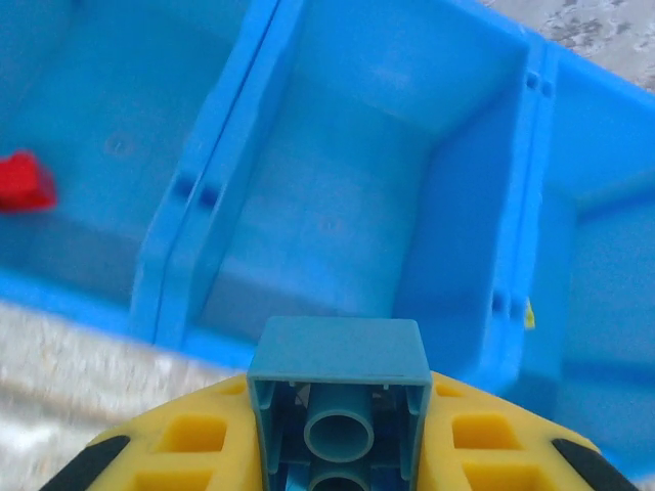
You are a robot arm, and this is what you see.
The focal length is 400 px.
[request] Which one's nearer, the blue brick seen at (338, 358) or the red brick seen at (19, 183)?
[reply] blue brick
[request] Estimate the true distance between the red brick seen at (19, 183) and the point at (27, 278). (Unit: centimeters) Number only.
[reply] 6.2
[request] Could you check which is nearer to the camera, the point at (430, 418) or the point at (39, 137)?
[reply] point at (430, 418)
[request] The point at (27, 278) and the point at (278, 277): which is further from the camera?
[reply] point at (278, 277)
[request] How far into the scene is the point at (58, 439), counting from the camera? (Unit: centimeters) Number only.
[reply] 22.4
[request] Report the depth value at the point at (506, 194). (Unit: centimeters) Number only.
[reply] 21.0
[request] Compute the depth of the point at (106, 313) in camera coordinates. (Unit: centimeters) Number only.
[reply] 19.3
